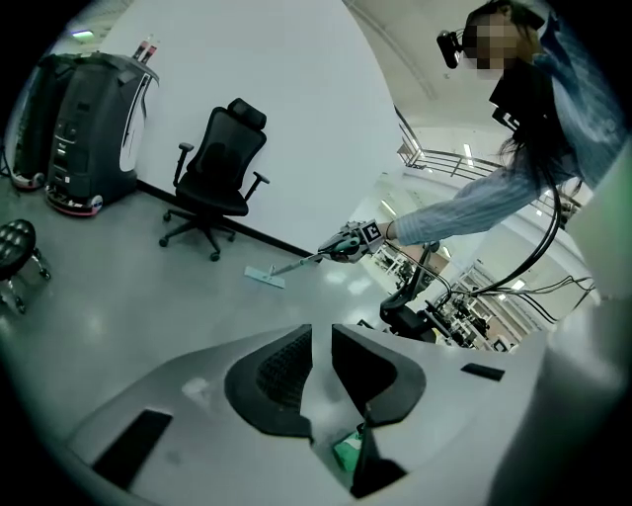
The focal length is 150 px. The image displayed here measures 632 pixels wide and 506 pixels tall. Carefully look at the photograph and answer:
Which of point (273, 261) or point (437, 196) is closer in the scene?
point (273, 261)

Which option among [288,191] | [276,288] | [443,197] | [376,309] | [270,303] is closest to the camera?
[270,303]

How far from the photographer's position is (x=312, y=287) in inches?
63.21

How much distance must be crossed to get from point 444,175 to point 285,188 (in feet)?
11.305

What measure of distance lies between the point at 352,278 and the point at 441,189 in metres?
2.778

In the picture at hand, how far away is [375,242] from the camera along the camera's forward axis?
38.4cm

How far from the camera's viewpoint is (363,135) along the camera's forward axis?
54.65 inches

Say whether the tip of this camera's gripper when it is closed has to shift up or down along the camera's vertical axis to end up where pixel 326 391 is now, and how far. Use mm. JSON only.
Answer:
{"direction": "down", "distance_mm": 760}

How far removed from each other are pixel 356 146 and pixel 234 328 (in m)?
1.988

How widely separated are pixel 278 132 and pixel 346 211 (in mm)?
1199

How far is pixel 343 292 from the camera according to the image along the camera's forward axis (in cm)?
195.5

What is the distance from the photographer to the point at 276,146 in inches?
47.80

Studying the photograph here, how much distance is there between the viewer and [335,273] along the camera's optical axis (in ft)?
7.648

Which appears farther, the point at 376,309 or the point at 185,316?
the point at 376,309

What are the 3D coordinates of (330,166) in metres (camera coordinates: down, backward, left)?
(-0.948, -1.496, -0.124)

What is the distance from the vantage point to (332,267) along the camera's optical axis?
2.495 m

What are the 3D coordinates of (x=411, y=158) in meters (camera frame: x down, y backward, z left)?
(-2.665, -3.398, -2.599)

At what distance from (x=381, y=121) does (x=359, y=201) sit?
103.1 centimetres

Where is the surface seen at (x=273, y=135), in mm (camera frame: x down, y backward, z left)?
(-1089, -1144, 426)

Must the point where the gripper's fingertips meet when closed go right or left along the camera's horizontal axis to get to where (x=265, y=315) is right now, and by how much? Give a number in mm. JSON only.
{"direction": "left", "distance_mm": 367}

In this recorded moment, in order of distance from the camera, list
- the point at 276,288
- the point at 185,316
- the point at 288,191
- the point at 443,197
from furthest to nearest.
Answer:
the point at 443,197, the point at 288,191, the point at 276,288, the point at 185,316

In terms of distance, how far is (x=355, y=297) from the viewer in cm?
204.1

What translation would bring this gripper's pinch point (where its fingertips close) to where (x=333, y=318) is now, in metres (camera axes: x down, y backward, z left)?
(0.568, -1.227, -0.127)

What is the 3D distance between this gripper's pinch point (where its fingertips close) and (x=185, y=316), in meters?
0.856

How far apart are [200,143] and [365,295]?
2.751 metres

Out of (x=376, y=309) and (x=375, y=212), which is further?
(x=375, y=212)

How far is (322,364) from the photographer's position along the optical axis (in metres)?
0.855
